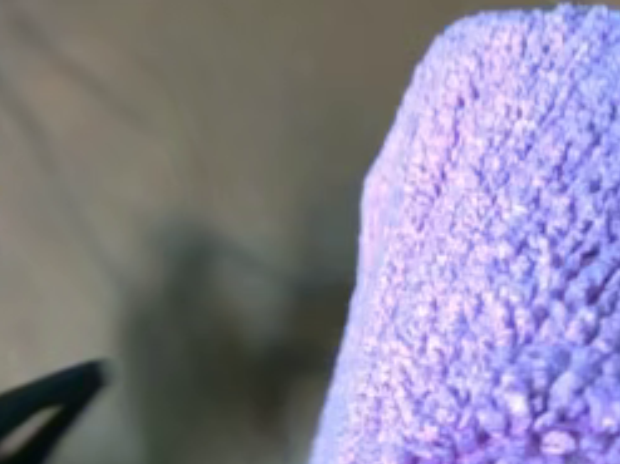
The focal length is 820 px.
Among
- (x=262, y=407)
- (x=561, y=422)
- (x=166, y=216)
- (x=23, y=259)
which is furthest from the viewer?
(x=23, y=259)

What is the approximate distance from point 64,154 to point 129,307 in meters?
0.111

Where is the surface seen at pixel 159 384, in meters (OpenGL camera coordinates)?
(-0.075, -0.080, -0.440)

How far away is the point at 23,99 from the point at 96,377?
26.5 centimetres

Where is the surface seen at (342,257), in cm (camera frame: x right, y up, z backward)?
(1.7, -1.2, -39.9)

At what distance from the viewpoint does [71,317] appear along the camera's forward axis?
484 millimetres

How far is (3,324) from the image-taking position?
1.678 feet

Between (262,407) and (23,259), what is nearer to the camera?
(262,407)

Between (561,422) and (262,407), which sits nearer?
(561,422)

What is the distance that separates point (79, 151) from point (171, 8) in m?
0.098

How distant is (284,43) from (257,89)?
0.091 feet

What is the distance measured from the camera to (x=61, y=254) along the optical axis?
19.70 inches

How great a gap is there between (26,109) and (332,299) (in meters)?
0.256

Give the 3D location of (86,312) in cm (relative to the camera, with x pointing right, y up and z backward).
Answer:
(-11.9, -4.6, -48.0)

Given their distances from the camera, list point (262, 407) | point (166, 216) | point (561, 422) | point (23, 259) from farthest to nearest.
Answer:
1. point (23, 259)
2. point (166, 216)
3. point (262, 407)
4. point (561, 422)

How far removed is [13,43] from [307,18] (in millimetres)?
216

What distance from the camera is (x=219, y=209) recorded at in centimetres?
44.7

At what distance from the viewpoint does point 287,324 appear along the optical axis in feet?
1.332

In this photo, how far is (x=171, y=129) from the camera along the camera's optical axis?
1.569ft

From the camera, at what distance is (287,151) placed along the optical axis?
43.3cm

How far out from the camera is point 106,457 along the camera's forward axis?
0.446 metres

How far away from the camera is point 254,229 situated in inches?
16.99
